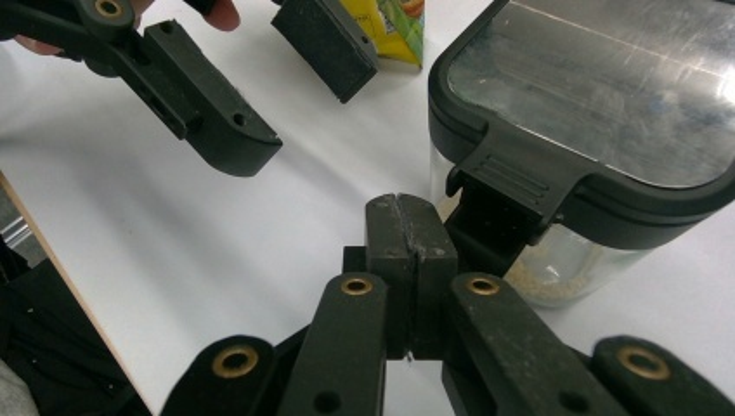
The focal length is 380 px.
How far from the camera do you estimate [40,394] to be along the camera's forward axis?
200mm

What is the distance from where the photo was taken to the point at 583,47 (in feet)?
0.328

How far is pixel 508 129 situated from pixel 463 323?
5.0 cm

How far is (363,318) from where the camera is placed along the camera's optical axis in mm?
60

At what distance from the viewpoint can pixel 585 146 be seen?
3.35 inches

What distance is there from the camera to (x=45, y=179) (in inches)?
8.87

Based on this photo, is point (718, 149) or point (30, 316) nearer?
point (718, 149)

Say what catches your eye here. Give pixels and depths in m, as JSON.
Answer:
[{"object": "black flip lid", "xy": [598, 104], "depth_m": 0.091}]

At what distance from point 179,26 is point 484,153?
78 mm

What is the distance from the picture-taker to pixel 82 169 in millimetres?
225

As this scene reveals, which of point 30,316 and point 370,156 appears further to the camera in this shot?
point 30,316

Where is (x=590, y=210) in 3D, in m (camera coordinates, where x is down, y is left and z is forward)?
(0.001, -0.051, 0.085)

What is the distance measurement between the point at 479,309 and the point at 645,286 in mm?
125

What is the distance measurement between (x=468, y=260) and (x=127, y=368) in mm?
162

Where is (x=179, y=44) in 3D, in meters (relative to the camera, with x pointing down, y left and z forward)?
(-0.038, 0.044, 0.088)

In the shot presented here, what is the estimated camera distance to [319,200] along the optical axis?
0.620 feet

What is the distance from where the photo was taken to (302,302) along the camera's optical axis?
16.5 cm

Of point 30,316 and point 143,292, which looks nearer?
point 143,292
